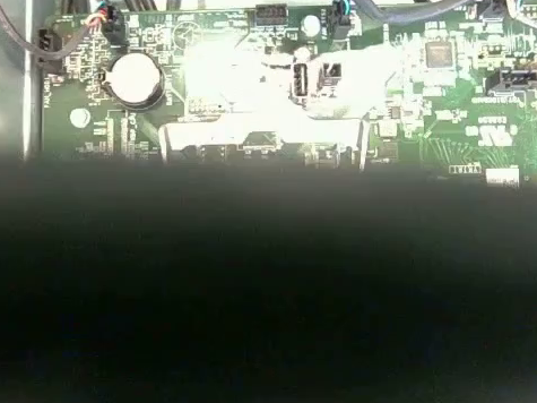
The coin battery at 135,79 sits 0.18 m from the camera.
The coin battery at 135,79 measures 0.02 m across.
